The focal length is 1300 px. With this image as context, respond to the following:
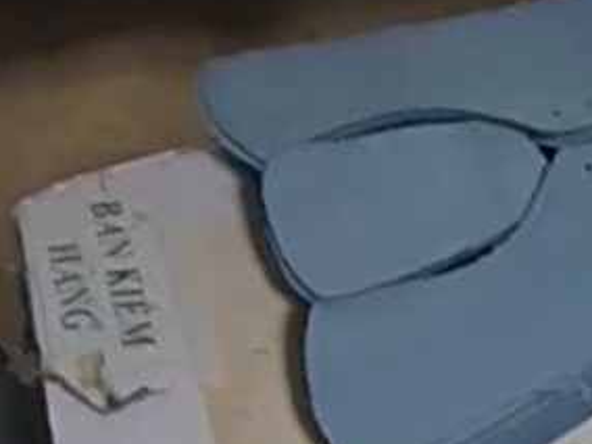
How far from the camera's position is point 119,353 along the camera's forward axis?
1.642ft

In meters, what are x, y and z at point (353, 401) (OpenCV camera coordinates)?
(0.019, 0.060, 0.436)

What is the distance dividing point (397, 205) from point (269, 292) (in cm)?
6.4

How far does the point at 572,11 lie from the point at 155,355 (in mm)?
224

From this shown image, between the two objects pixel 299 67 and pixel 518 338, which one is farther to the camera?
pixel 299 67

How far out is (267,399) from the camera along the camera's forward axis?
47.6 centimetres

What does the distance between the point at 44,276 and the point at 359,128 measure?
14.0cm

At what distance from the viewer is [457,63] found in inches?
20.63

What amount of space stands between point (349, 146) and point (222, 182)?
7.0cm

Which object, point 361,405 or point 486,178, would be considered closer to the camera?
point 361,405

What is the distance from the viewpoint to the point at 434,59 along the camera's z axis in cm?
52.4

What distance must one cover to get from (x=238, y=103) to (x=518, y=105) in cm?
11.1

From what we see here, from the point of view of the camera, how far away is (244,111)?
511mm

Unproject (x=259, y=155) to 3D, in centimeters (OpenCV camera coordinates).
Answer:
(-1.4, -2.6, 50.5)

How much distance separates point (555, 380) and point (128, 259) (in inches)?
7.32

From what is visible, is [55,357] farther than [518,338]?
Yes

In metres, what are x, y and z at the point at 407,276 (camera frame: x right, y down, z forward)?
(0.040, 0.020, 0.468)

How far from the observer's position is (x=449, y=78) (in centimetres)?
52.0

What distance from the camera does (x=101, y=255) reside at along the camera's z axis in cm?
53.1

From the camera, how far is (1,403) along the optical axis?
31.86 inches

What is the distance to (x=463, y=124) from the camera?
511 mm
